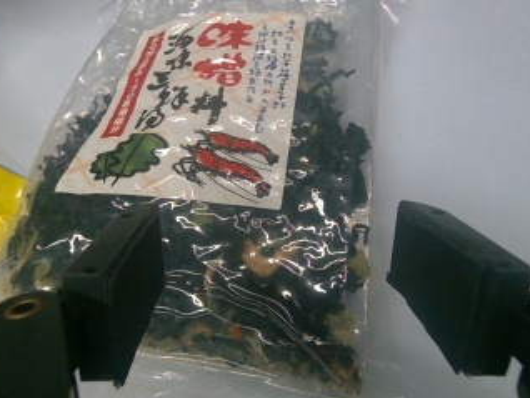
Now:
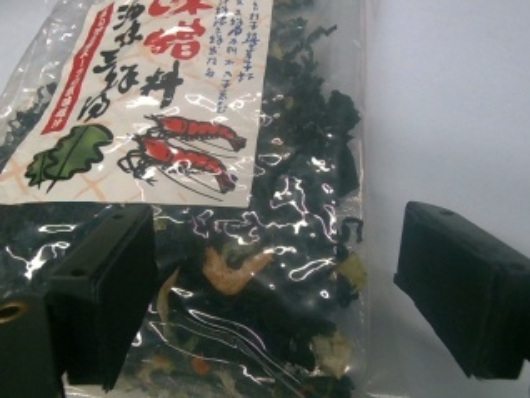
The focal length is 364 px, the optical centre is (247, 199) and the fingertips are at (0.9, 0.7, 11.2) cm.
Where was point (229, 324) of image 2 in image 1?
[262, 299]
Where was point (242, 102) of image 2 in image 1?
[276, 125]
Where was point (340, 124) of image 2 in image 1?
[355, 150]
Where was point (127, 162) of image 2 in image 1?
[180, 166]
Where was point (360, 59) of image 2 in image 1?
[373, 98]
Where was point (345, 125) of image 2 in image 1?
[359, 151]
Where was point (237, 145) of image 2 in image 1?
[271, 160]
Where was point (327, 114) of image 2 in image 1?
[345, 141]
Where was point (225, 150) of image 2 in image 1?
[261, 163]
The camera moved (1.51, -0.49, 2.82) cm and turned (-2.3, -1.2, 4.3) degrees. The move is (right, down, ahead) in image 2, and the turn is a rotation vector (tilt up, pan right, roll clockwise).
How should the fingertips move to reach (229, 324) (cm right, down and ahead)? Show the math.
Match in image 1: (262, 299)
Lens distortion: small
Without the rotation = (262, 299) rotated by (2.3, 1.2, -4.3) degrees = (276, 282)
Parallax in x = 276 − 229 = 47 px
Pixels from centre = 276 − 247 = 29 px
Depth = (focal length × move right − pixels from centre × move ahead) ÷ parallax = (364 × 1.51 − 29 × 2.82) ÷ 47 = (549.64 − 81.78) ÷ 47 = 467.86 ÷ 47 = 10.0 cm
Right of the camera = (x − centre x) × depth ÷ focal length = (229 − 247) × 10.0 ÷ 364 = -0.5 cm
Down from the camera = (y − centre y) × depth ÷ focal length = (324 − 199) × 10.0 ÷ 364 = 3.4 cm
Offset = (right, down, depth) − fingertips = (-0.5, 3.4, 10.0) − (0.9, 0.7, 11.2) = (-1.4, 2.7, -1.2) cm
If I closed now, would that point be between the fingertips? no
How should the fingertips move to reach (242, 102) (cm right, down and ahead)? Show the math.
Match in image 1: (276, 125)
Lens distortion: small
Without the rotation = (276, 125) rotated by (2.3, 1.2, -4.3) degrees = (278, 107)
Parallax in x = 278 − 242 = 36 px
Pixels from centre = 278 − 247 = 31 px
Depth = (focal length × move right − pixels from centre × move ahead) ÷ parallax = (364 × 1.51 − 31 × 2.82) ÷ 36 = (549.64 − 87.42) ÷ 36 = 462.22 ÷ 36 = 12.8 cm
Right of the camera = (x − centre x) × depth ÷ focal length = (242 − 247) × 12.8 ÷ 364 = -0.2 cm
Down from the camera = (y − centre y) × depth ÷ focal length = (102 − 199) × 12.8 ÷ 364 = -3.4 cm
Offset = (right, down, depth) − fingertips = (-0.2, -3.4, 12.8) − (0.9, 0.7, 11.2) = (-1.1, -4.1, 1.6) cm
If I closed now, would that point be between the fingertips? no
